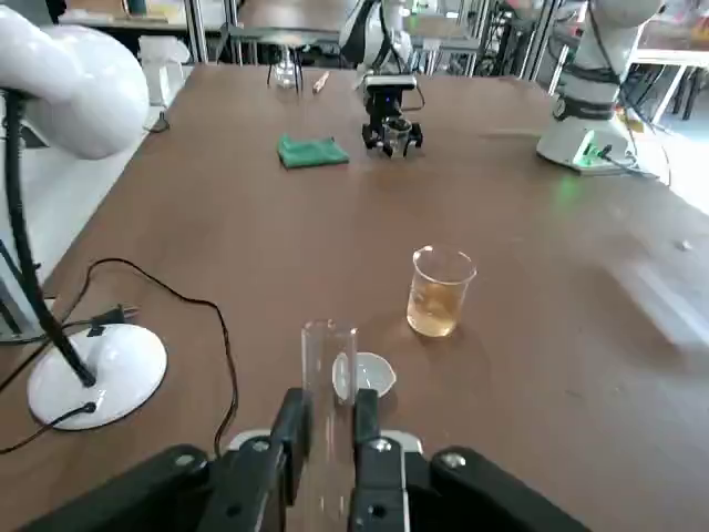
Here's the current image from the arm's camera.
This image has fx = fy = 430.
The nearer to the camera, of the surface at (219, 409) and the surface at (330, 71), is the surface at (219, 409).
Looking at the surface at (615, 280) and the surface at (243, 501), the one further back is the surface at (615, 280).
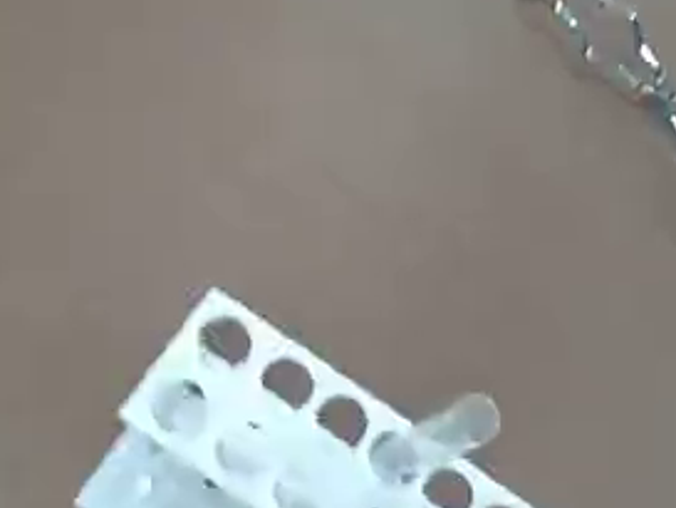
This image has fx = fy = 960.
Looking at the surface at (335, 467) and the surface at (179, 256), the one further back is the surface at (179, 256).
